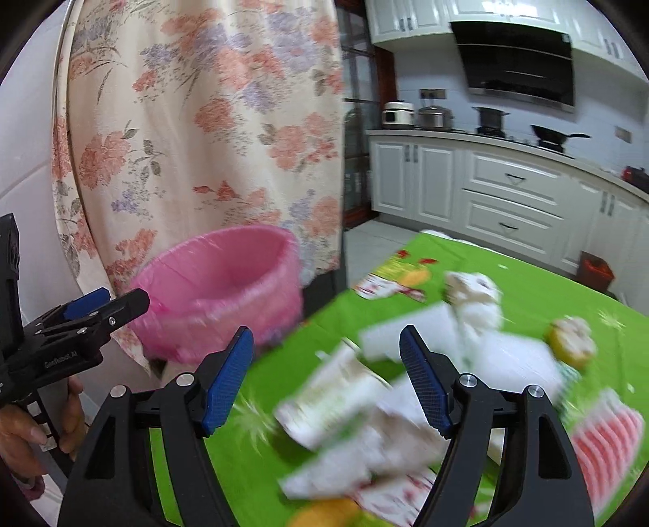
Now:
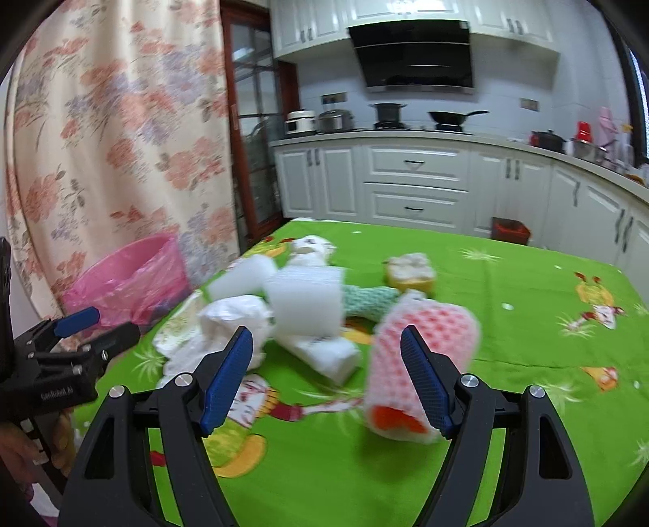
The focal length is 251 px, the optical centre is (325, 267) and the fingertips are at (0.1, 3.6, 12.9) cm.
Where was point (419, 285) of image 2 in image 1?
[582, 360]
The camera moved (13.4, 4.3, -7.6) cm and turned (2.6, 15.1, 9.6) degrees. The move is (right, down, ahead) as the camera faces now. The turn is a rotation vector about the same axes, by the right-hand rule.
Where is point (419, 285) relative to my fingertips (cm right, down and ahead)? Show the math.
Same point in image 1: (582, 360)
Lens distortion: too large to triangulate
Estimated depth ≈ 28.5 cm
Right of the camera ≈ 11.2 cm
Down from the camera ≈ 2.2 cm
From the fingertips = (right, down, depth) - fingertips = (11.2, 2.2, 28.5) - (0.1, 3.6, 12.9) = (11.1, -1.4, 15.6) cm
Would closing now pinch that exact spot? no
